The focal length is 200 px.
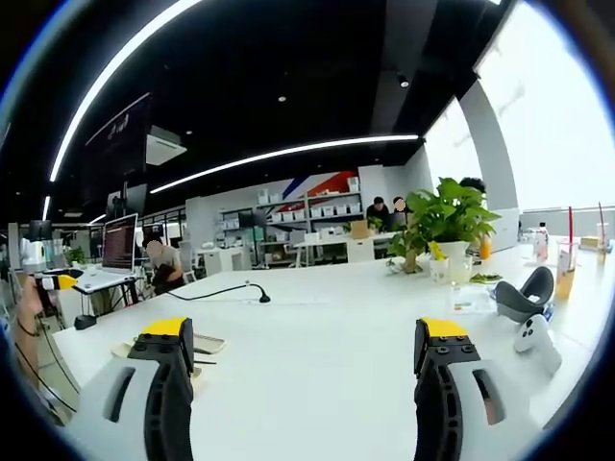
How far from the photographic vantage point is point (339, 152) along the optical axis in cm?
480.0

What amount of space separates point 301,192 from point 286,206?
1.773 ft

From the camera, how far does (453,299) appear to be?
410mm

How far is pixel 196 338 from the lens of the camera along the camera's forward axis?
0.38m

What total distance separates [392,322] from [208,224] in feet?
19.54

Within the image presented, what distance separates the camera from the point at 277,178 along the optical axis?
5.67 meters

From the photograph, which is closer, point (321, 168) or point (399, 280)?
point (399, 280)

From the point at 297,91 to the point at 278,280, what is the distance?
2570 mm

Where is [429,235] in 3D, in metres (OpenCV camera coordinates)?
(0.475, 0.019, 0.670)

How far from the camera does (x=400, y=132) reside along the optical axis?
11.699 ft

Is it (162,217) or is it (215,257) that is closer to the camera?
(215,257)

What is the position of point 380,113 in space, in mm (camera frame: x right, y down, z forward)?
(1335, -2079, 2981)

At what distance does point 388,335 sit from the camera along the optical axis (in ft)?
1.11

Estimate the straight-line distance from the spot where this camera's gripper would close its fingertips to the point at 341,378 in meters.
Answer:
0.20

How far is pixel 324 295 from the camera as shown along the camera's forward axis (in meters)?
0.66

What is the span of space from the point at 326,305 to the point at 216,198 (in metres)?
5.86

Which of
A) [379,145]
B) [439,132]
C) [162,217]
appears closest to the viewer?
[439,132]

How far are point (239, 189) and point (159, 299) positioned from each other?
5.36 m

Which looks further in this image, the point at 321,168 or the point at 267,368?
the point at 321,168

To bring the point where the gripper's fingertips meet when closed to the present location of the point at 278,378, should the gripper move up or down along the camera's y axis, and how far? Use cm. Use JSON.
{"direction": "down", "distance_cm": 17.6}

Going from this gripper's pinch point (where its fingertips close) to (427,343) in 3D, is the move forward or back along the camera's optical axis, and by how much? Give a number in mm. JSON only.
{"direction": "back", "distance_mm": 52}

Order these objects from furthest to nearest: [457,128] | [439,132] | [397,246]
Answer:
1. [439,132]
2. [457,128]
3. [397,246]

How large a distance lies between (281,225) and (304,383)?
5294mm

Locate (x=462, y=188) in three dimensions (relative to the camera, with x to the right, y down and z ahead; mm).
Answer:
(546, -146, 533)

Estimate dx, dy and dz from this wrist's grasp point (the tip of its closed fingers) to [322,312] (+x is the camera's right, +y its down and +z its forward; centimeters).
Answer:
(3.6, 16.5, 38.7)

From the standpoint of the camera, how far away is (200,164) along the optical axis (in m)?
4.05

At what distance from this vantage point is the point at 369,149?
466.0cm
